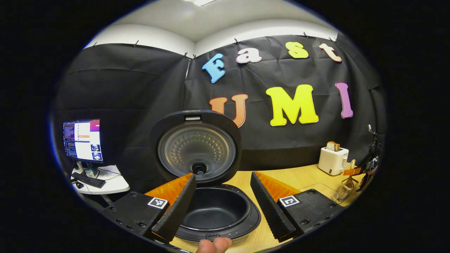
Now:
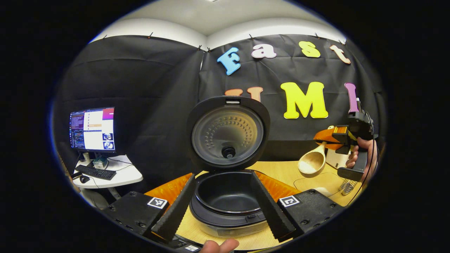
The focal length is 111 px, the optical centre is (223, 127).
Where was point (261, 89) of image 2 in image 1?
[245, 96]
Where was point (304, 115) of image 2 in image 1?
[292, 121]
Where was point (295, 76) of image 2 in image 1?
[281, 80]
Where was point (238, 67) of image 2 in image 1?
[223, 74]
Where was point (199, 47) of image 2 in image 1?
[185, 54]
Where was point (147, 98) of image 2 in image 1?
[132, 109]
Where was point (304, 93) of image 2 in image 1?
[291, 98]
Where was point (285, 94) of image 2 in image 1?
[271, 100]
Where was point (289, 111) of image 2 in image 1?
[276, 118]
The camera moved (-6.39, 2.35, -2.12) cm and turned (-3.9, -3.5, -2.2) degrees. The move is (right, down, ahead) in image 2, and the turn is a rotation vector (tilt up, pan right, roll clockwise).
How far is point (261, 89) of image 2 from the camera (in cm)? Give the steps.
In image 1: (245, 96)
Lens distortion: too large to triangulate
Depth ≈ 75.1 cm
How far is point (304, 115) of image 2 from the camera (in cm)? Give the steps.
In image 1: (292, 121)
Lens distortion: too large to triangulate
Depth ≈ 58.6 cm
